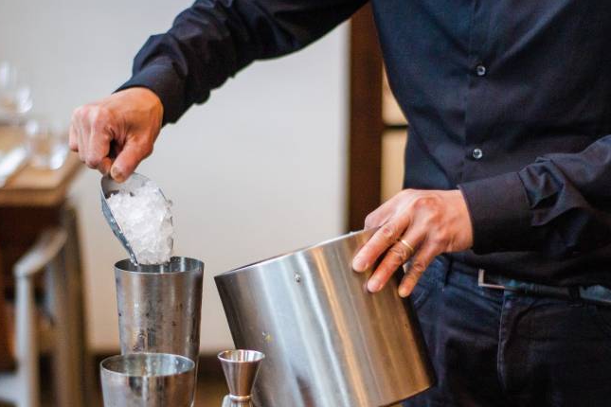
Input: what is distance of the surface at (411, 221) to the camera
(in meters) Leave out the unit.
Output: 1.72
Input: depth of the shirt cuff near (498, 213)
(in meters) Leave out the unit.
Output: 1.80
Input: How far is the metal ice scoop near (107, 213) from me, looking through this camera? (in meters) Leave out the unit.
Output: 1.77
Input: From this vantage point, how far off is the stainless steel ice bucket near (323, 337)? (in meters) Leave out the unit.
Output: 1.69
